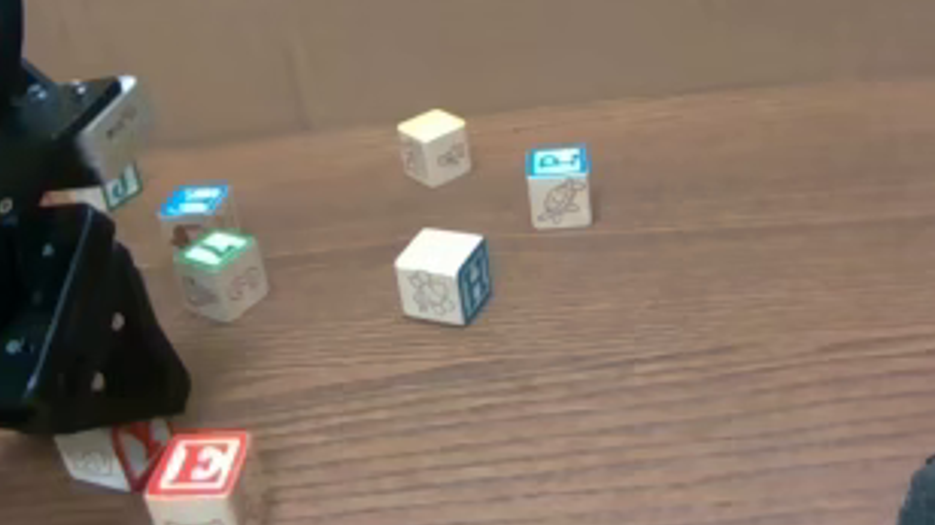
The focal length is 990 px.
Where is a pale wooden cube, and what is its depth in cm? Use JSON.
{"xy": [207, 487], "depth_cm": 32.5}
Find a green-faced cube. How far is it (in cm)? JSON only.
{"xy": [220, 262], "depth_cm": 45.5}
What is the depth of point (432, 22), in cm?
61.0
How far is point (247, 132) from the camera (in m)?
0.658
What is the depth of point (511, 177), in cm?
55.3
